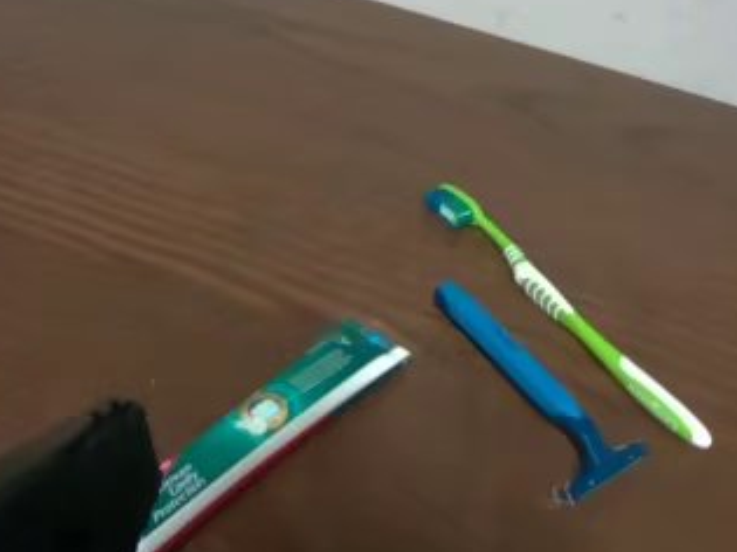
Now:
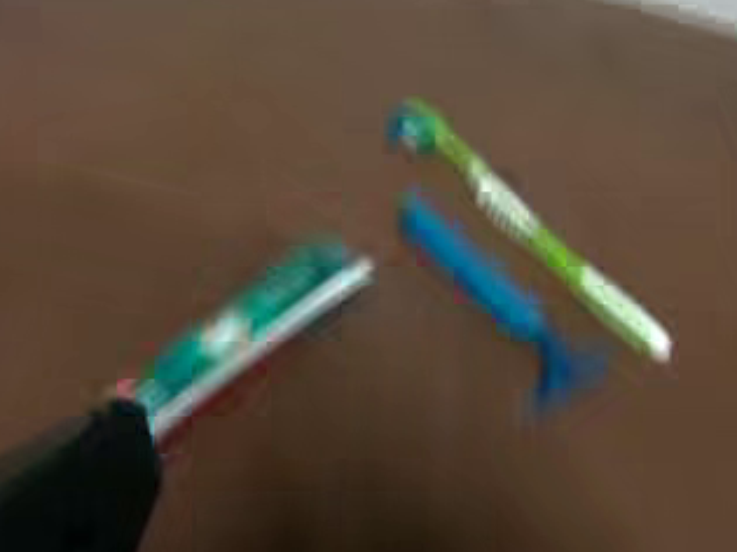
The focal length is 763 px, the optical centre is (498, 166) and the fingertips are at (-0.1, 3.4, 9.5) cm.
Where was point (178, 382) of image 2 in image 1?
[213, 467]
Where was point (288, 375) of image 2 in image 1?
[321, 459]
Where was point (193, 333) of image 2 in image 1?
[230, 415]
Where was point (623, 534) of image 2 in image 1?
out of view
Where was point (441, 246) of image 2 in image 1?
[477, 329]
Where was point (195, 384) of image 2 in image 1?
[228, 469]
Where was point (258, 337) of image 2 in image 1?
[292, 419]
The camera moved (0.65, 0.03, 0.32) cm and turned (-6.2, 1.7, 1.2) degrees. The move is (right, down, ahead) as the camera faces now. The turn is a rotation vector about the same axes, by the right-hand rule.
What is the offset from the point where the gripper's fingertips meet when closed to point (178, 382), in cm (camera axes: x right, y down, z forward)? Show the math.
In image 1: (213, 467)
Lens distortion: small
Without the rotation = (213, 467) rotated by (6.2, -1.7, -1.2) degrees = (203, 384)
Shift in x = 203 - 178 = 25 px
Pixels from centre = 203 - 498 = -295 px
Depth = (focal length * move right - pixels from centre * move ahead) / shift = (763 * 0.65 - (-295) * 0.32) / 25 = (495.95 - (-94.4)) / 25 = 590.35 / 25 = 23.6 cm
Right of the camera ≈ -10.0 cm
Down from the camera ≈ 6.8 cm
Offset = (right, down, depth) - fingertips = (-10.0, 6.8, 23.6) - (-0.1, 3.4, 9.5) = (-9.9, 3.4, 14.1) cm
Would the fingertips close on that exact spot? no
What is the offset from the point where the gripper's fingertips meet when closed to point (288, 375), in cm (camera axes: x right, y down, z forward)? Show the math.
In image 1: (321, 459)
Lens distortion: small
Without the rotation = (321, 459) rotated by (6.2, -1.7, -1.2) degrees = (309, 373)
Shift in x = 309 - 288 = 21 px
Pixels from centre = 309 - 498 = -189 px
Depth = (focal length * move right - pixels from centre * move ahead) / shift = (763 * 0.65 - (-189) * 0.32) / 21 = (495.95 - (-60.48)) / 21 = 556.43 / 21 = 26.5 cm
Right of the camera = (x - centre x) * depth / focal length = (288 - 498) * 26.5 / 763 = -7.3 cm
Down from the camera = (y - centre y) * depth / focal length = (375 - 166) * 26.5 / 763 = 7.3 cm
Offset = (right, down, depth) - fingertips = (-7.3, 7.3, 26.5) - (-0.1, 3.4, 9.5) = (-7.2, 3.9, 17.0) cm
Would the fingertips close on that exact spot? no
